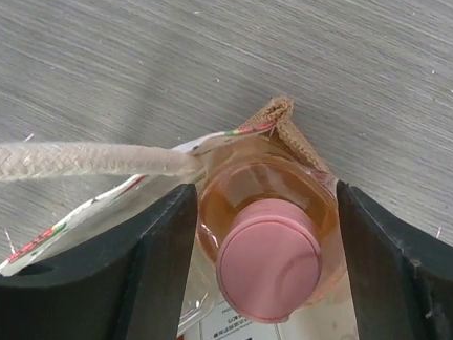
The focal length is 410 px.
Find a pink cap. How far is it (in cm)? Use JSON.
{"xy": [268, 266], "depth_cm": 11.6}
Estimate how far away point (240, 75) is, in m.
0.313
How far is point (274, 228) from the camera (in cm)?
11.7
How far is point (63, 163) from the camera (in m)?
0.106
